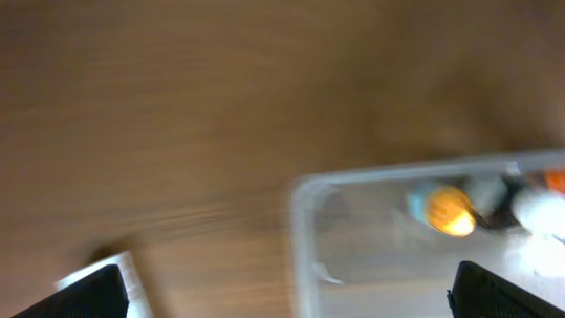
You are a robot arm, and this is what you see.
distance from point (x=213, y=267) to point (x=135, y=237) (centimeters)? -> 8.8 centimeters
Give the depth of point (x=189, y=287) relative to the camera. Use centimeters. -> 35.9 centimeters
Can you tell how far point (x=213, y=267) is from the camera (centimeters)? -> 35.8 centimeters
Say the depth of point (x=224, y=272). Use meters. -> 0.358 meters
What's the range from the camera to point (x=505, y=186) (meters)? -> 0.296 meters
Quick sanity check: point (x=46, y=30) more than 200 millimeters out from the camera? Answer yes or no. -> Yes
